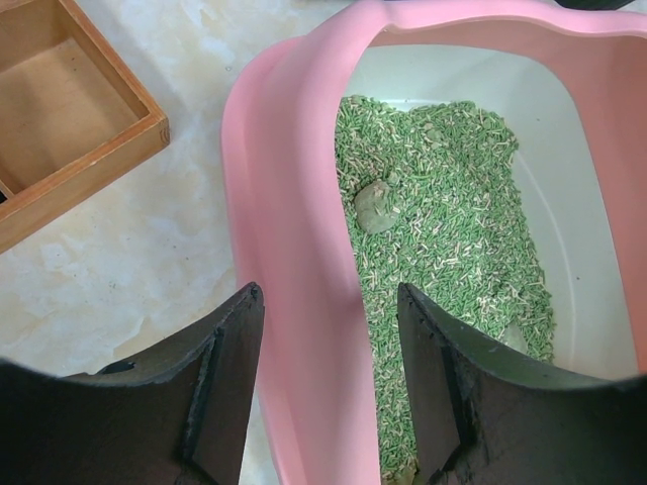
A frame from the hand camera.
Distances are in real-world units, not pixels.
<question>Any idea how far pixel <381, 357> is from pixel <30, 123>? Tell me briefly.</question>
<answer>From pixel <381, 357> to pixel <30, 123> it is 27.3 cm.</answer>
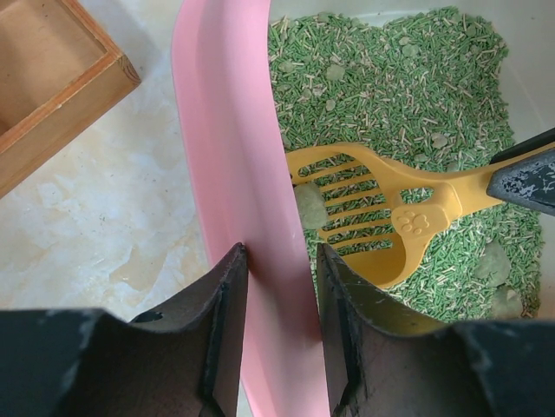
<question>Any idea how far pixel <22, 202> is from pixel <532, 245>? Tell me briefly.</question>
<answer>From pixel <22, 202> to pixel <532, 245> it is 39.4 cm.</answer>
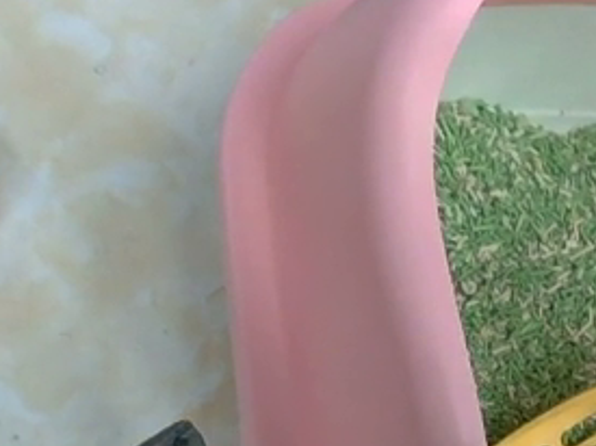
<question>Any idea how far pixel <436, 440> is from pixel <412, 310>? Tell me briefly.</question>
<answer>From pixel <436, 440> to pixel <412, 310> it is 2.8 cm.</answer>
